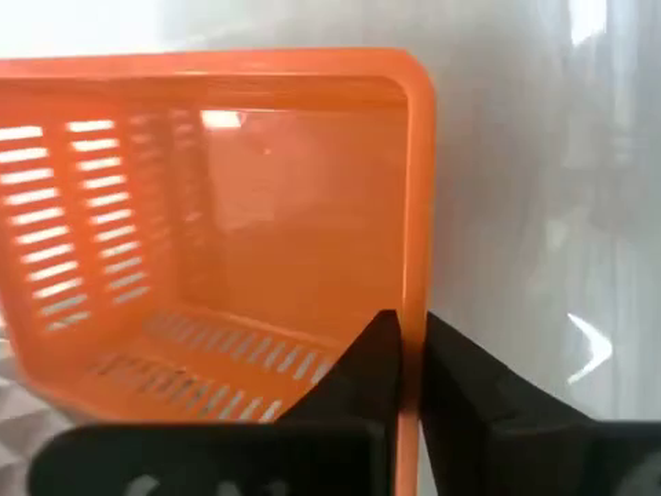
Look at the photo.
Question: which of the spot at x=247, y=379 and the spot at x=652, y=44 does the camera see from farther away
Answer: the spot at x=247, y=379

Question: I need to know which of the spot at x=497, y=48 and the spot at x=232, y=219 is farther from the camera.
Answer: the spot at x=232, y=219

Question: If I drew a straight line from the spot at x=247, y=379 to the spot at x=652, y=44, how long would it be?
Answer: about 167 mm

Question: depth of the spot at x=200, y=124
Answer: about 174 mm

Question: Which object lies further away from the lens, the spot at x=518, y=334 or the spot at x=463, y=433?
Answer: the spot at x=518, y=334

